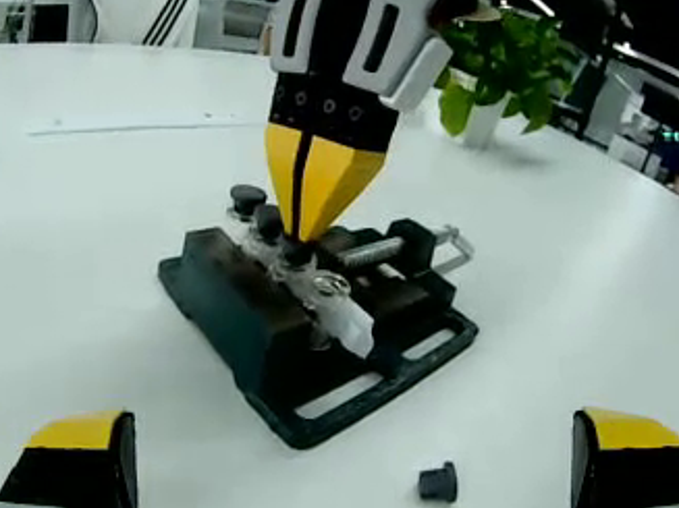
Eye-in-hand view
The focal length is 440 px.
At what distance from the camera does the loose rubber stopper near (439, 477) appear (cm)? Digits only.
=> 16.2
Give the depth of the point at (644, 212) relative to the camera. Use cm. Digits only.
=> 82.7
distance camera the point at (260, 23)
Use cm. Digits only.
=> 268.1
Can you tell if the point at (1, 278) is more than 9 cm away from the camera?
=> yes
